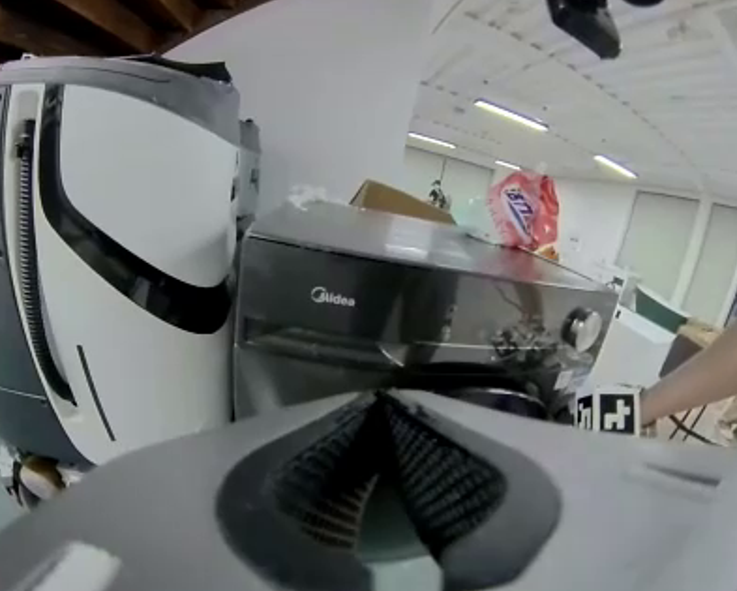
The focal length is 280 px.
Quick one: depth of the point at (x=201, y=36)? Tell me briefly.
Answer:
That's 3.3 ft.
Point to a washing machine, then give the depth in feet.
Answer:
(x=379, y=312), 1.0 ft
